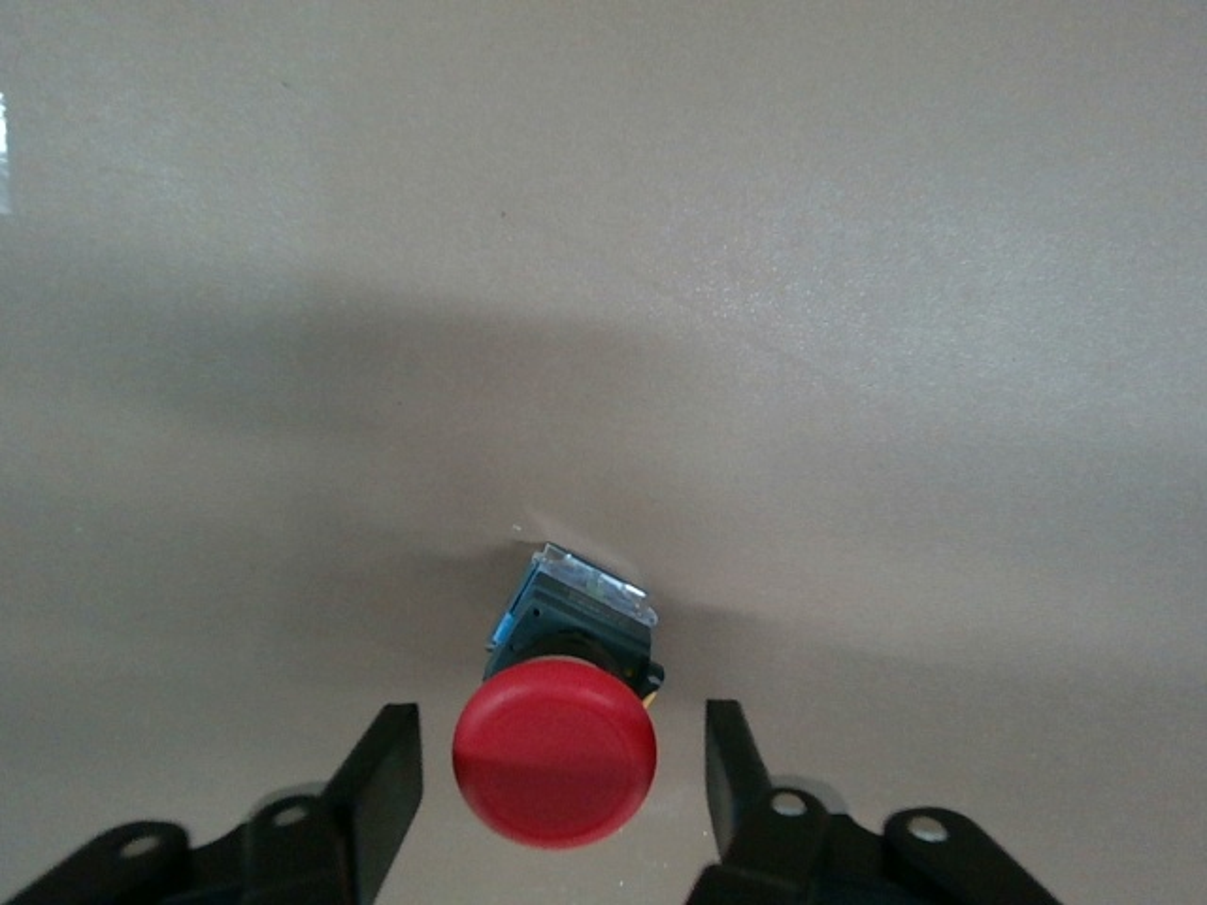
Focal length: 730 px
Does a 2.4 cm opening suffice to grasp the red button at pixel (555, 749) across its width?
nope

